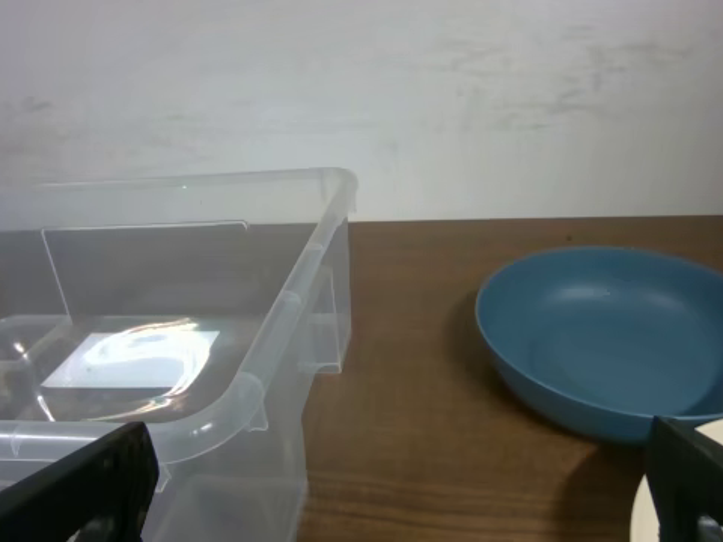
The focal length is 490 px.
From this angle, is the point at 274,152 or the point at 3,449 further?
the point at 274,152

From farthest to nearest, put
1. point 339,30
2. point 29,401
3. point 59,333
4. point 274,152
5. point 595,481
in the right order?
point 274,152
point 339,30
point 59,333
point 29,401
point 595,481

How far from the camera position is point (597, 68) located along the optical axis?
50.4cm

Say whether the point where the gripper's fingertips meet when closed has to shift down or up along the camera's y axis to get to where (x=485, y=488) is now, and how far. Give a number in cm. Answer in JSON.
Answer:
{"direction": "down", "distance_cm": 9.1}

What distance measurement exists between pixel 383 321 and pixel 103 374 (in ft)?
0.770

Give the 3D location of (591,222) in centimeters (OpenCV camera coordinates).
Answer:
(27.5, -5.9, 56.8)

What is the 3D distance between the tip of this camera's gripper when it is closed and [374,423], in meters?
0.247

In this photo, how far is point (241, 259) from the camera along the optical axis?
1.406ft

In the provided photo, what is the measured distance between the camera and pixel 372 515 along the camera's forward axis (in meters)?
0.273

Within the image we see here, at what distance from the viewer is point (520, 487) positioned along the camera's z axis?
276 millimetres

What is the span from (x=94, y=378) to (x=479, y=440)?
306 millimetres

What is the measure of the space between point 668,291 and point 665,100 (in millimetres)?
241

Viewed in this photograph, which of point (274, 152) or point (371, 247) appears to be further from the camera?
point (274, 152)

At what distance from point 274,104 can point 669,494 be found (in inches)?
22.96

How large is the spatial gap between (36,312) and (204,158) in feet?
0.857

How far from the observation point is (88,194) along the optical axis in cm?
42.3

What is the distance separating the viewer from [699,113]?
0.505m

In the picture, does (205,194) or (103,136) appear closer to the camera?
(205,194)

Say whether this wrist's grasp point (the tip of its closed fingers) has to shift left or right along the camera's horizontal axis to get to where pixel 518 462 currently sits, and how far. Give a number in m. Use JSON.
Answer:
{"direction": "right", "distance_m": 0.090}

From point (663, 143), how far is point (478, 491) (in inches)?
17.99

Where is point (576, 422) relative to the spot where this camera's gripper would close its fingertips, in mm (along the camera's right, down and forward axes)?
(123, 56, 189)

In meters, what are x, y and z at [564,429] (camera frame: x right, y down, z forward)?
(0.131, 0.102, 0.307)

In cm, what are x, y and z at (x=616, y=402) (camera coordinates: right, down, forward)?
(17.4, 9.0, 32.2)

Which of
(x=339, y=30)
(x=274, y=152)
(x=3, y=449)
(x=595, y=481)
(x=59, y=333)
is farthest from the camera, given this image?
(x=274, y=152)

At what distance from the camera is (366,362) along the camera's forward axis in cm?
38.9

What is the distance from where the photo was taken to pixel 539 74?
1.698 feet

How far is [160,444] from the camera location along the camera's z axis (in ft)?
0.510
